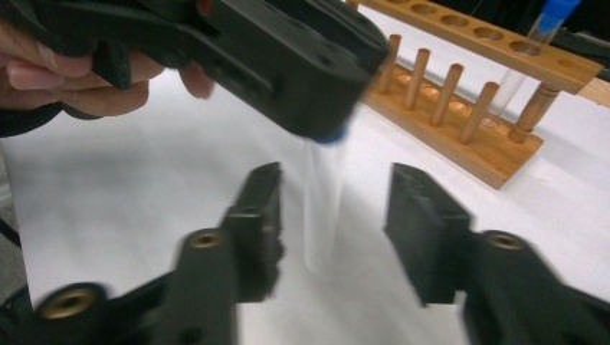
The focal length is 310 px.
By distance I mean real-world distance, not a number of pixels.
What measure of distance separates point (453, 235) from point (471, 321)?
19 millimetres

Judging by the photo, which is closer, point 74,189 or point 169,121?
point 74,189

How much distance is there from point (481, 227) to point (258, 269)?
0.677ft

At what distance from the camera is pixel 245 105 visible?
12.62 inches

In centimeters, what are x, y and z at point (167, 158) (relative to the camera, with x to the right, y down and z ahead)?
(-11.9, -1.3, 27.2)

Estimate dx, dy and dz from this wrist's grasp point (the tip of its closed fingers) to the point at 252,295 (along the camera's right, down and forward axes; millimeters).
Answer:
(-23, 24, -31)

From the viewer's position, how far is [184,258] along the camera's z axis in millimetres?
64

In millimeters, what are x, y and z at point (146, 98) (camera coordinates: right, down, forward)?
(-77, -37, 152)

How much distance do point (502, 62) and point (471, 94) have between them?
0.356ft

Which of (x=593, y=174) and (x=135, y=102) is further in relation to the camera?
(x=593, y=174)

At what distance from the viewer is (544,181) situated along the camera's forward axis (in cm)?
25.7

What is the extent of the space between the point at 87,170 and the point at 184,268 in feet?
0.844

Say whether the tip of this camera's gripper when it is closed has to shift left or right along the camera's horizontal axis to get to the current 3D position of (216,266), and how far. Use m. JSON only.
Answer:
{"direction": "left", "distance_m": 0.026}

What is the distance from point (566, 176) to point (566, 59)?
9.9cm

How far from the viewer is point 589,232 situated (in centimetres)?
22.6

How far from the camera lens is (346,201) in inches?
9.58

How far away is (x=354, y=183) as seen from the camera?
0.255 meters

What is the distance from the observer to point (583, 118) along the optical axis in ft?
1.011

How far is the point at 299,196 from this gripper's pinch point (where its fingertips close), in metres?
0.136

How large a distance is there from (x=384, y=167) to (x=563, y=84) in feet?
0.434

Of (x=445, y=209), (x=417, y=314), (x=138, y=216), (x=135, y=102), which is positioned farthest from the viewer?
(x=138, y=216)

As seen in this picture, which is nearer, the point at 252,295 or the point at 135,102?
the point at 252,295

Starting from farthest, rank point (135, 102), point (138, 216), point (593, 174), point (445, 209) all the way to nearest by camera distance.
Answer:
point (593, 174) > point (138, 216) > point (135, 102) > point (445, 209)

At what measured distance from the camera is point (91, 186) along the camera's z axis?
0.251m

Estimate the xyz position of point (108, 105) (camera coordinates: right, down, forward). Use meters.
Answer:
(-0.087, -0.030, 0.138)

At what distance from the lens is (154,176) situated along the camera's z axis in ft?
0.851

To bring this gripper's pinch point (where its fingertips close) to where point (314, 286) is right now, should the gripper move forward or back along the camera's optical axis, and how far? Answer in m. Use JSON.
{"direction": "forward", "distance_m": 0.088}
